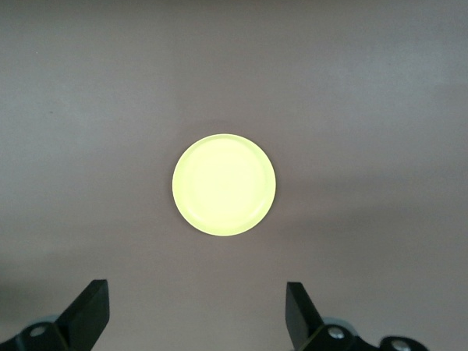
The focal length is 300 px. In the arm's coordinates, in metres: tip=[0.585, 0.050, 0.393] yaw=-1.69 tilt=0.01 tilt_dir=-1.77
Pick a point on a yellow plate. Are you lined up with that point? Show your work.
Yellow plate: at (224, 183)
Spot straight below the gripper: (209, 187)
Error right in the picture ≈ 0.026 m
Error up in the picture ≈ 0.007 m
Picture right, in the arm's axes = (cos(yaw), sin(yaw)) = (cos(-1.69), sin(-1.69)) = (-0.119, -0.993)
Picture up, in the arm's axes = (-sin(yaw), cos(yaw)) = (0.993, -0.119)
Move = error right × picture right + error up × picture up = 0.026 × (-0.119, -0.993) + 0.007 × (0.993, -0.119) = (0.004, -0.027) m
New position = tip + move = (0.585, 0.050) + (0.004, -0.027) = (0.589, 0.023) m
Distance to move = √(0.004² + (-0.027)²) = 0.027 m
Lined up (within 0.02 m)? 0.027 ≥ 0.02, so no
